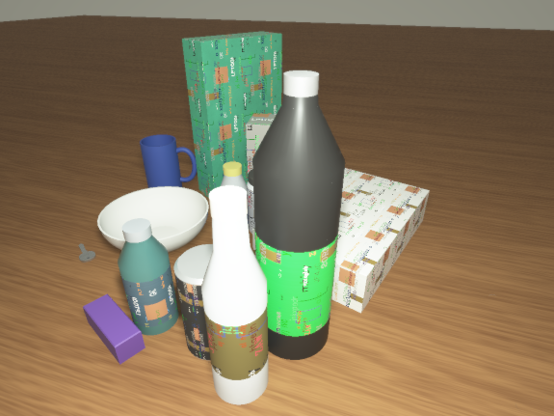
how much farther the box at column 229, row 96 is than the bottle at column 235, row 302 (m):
0.358
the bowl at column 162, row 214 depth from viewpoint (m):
0.685
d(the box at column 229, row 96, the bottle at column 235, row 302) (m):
0.460
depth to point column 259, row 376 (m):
0.383
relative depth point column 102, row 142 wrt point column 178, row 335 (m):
0.567
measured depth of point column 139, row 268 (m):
0.416
